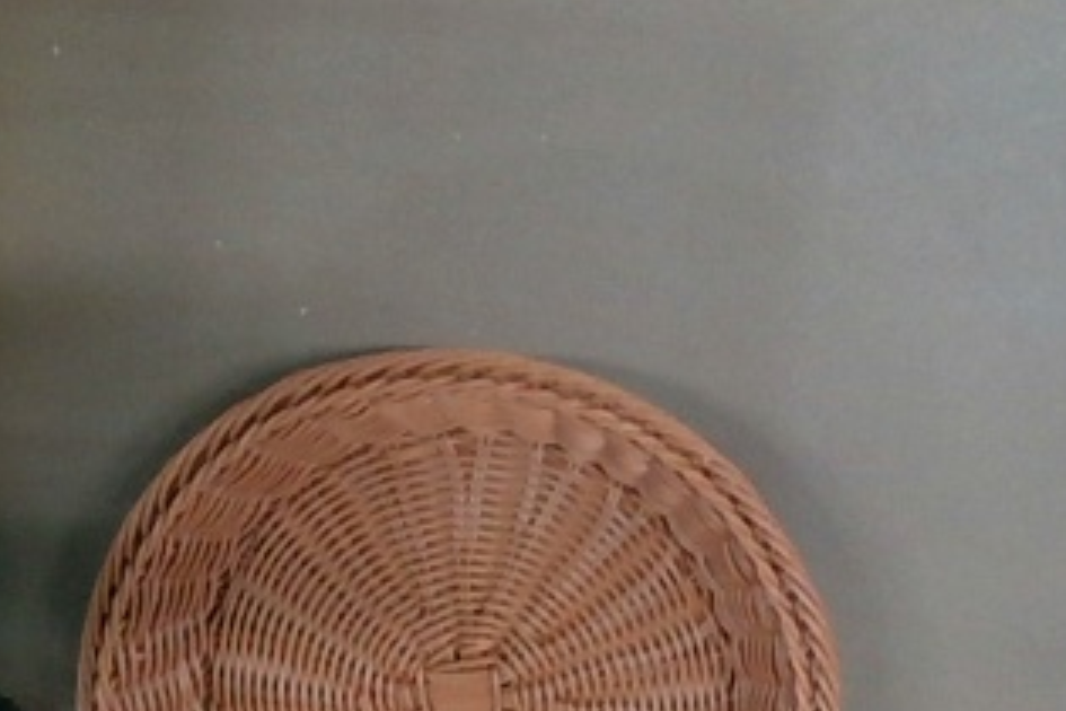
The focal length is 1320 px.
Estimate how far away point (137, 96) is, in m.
0.507
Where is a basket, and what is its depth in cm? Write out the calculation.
Location: (458, 665)
Edge pixels: (82, 707), (837, 707)
Size in the image = 837 - 82 = 755 px
Actual size: about 28.8 cm
Depth = focal length * actual size / size in the image = 1320 * 28.8 / 755 = 50.4 cm
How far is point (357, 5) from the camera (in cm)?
49.4
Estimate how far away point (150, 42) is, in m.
0.502
